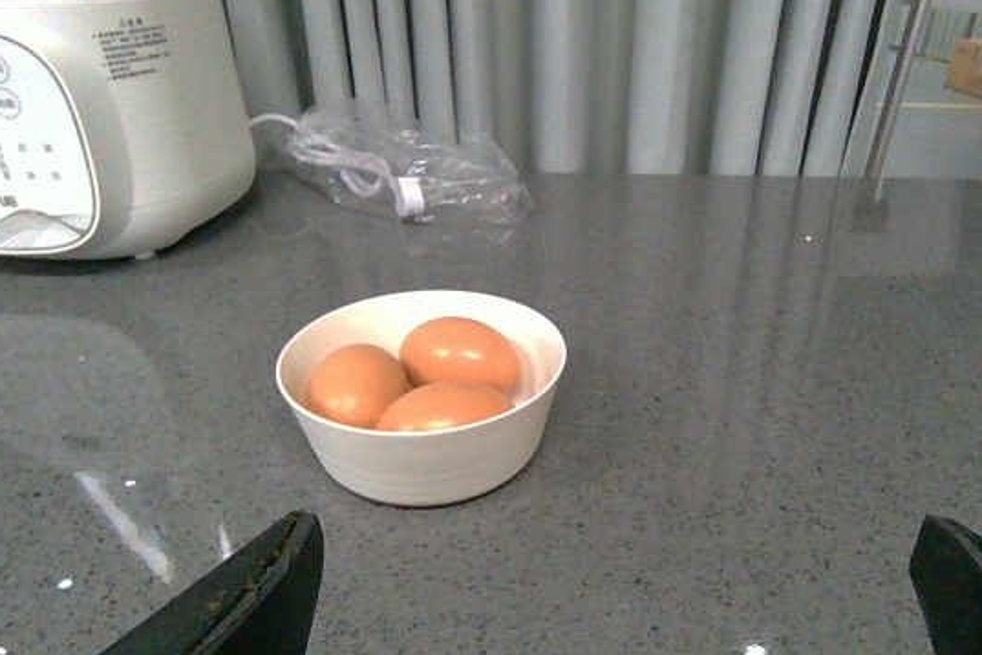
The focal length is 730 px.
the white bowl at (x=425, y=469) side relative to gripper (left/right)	left
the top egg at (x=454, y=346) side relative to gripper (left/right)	left
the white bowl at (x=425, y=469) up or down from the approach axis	down
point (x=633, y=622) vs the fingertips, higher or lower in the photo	lower
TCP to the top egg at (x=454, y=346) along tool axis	21.3 centimeters
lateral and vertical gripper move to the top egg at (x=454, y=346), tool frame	left 5.0 centimeters, then down 8.4 centimeters
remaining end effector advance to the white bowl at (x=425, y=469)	14.0 centimeters
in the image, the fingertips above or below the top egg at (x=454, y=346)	below
